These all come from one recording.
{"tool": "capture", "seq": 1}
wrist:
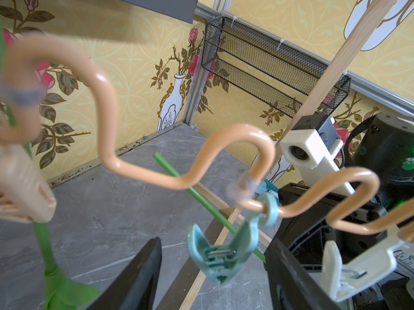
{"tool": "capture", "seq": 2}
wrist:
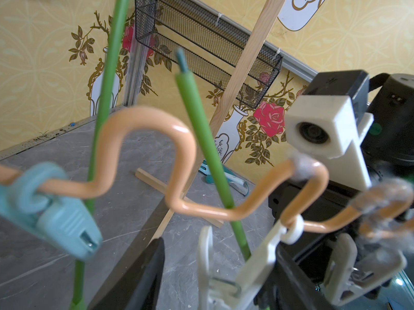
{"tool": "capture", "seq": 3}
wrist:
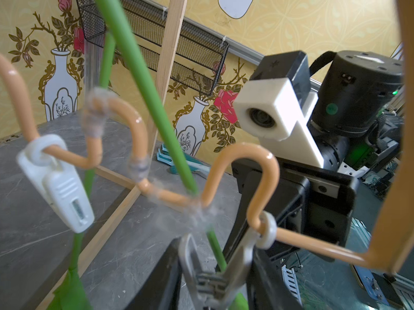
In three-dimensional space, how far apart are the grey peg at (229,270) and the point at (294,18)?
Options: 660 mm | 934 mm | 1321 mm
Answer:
660 mm
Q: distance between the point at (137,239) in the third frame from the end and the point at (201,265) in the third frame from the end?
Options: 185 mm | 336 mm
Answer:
336 mm
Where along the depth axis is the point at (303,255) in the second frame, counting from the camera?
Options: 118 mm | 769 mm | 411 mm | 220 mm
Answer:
118 mm
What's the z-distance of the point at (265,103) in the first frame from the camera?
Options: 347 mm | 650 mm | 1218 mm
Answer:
650 mm
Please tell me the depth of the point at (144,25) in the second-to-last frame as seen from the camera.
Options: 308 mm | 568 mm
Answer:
568 mm
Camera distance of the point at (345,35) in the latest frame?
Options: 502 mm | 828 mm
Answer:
502 mm
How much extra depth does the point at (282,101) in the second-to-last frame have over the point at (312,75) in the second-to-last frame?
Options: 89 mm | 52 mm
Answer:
89 mm
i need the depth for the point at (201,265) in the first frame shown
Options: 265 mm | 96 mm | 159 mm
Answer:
96 mm
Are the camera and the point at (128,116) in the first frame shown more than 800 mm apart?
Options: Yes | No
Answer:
No
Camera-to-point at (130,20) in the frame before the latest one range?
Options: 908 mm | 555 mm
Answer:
555 mm
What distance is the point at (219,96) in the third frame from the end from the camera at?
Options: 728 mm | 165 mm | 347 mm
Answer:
728 mm
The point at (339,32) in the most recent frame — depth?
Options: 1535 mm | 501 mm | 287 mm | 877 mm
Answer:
501 mm
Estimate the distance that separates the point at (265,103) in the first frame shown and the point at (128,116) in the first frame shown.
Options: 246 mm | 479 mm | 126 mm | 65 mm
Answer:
479 mm
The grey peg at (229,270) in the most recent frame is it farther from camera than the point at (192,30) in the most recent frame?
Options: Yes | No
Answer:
No
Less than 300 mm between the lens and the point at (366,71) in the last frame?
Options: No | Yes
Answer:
Yes
